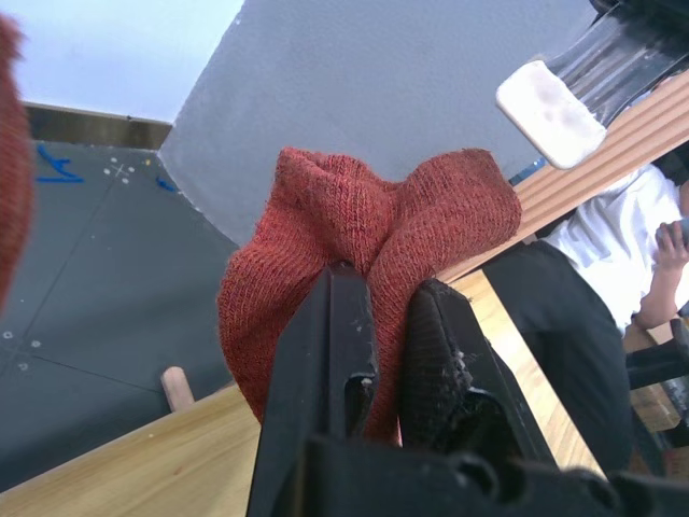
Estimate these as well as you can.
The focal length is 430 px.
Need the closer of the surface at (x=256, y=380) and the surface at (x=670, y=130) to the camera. the surface at (x=256, y=380)
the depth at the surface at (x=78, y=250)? 82.2cm
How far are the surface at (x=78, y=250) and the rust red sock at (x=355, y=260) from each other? 89.5cm
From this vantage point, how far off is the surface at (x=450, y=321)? 7.5cm
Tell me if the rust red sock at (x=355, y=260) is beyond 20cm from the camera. no
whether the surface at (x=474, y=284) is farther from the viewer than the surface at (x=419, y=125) no
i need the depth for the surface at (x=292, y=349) 7.0cm
